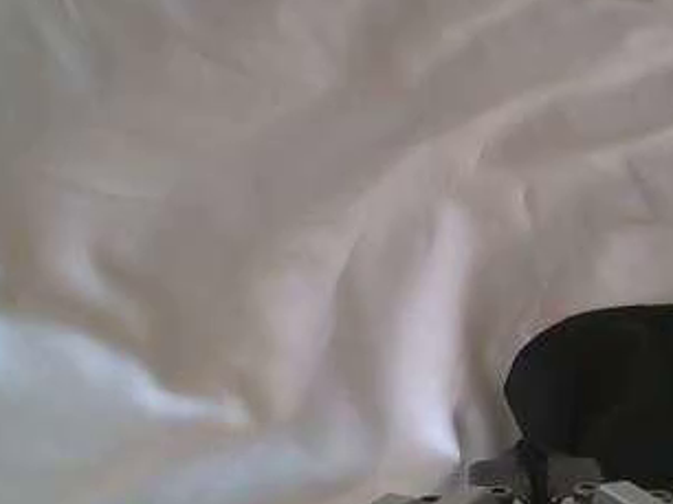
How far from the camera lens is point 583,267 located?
337 mm

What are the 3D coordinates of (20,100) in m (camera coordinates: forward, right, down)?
(0.266, -0.088, -0.043)

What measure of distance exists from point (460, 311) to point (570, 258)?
7.2cm

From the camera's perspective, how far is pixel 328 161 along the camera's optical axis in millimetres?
332

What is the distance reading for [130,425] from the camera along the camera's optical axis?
22.1cm

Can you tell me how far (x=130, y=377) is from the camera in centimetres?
23.2

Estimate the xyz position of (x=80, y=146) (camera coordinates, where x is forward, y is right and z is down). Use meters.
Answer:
(0.272, -0.074, -0.031)

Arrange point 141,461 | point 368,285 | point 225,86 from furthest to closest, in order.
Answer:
1. point 225,86
2. point 368,285
3. point 141,461

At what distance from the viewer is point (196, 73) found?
0.324 meters

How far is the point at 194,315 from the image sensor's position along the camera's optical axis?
0.255 metres

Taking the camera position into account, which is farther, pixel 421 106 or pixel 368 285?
pixel 421 106

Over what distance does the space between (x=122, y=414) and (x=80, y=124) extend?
9.7cm

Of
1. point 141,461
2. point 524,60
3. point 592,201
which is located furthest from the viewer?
point 524,60

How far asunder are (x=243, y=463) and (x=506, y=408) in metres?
0.090

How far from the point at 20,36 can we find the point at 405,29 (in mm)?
203

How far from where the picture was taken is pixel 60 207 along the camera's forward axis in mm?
256

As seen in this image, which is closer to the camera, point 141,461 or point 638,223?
point 141,461

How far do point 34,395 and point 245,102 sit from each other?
0.146m

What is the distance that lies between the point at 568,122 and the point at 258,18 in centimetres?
16.6

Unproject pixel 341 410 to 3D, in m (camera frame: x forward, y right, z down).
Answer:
(0.242, 0.002, 0.044)

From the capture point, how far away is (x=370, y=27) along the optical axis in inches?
16.15

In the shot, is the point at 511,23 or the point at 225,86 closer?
the point at 225,86

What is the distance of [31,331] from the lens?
230 mm
